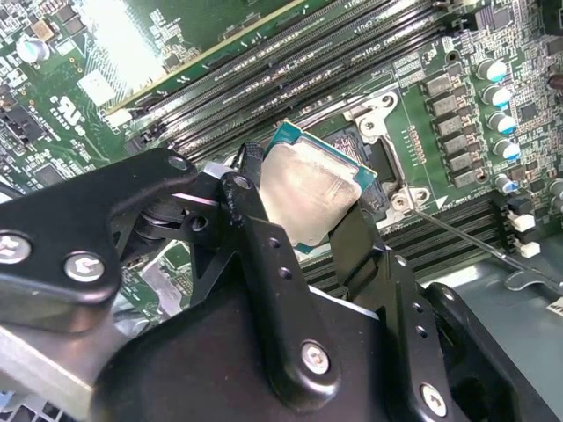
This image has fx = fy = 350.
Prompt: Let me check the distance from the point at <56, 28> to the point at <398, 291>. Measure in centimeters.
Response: About 16.8 centimeters.

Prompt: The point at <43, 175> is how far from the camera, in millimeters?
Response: About 179 millimeters.

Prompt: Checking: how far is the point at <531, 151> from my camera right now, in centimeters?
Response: About 17.4 centimeters.

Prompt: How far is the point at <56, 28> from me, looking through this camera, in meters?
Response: About 0.145 meters.

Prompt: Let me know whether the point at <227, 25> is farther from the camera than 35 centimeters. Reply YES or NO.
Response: NO.

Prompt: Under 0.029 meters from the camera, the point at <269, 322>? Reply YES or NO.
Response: NO.

